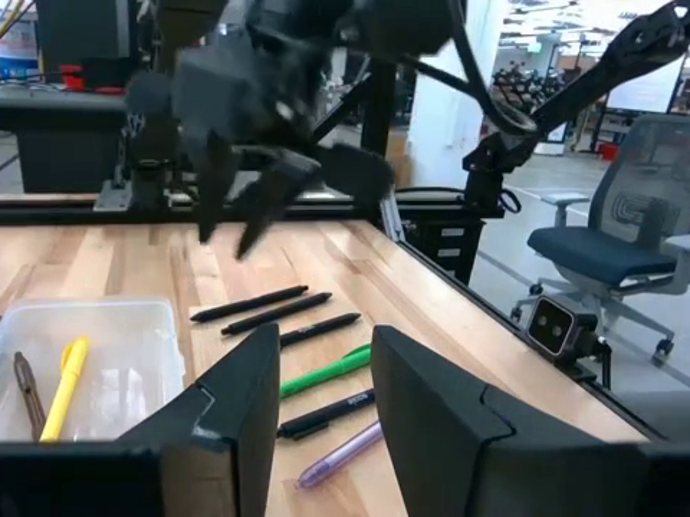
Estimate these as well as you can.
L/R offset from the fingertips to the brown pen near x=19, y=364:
left by 21.8 cm
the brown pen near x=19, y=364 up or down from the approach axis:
down
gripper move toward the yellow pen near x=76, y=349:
left by 18.2 cm / down by 14.3 cm / forward by 23.8 cm
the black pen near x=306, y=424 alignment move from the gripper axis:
right by 0.6 cm / down by 17.4 cm
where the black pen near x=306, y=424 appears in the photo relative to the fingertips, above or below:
below
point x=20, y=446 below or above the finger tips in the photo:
below
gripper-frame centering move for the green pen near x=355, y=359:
right by 5.3 cm / down by 17.0 cm
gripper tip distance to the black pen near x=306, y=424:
25.5 cm
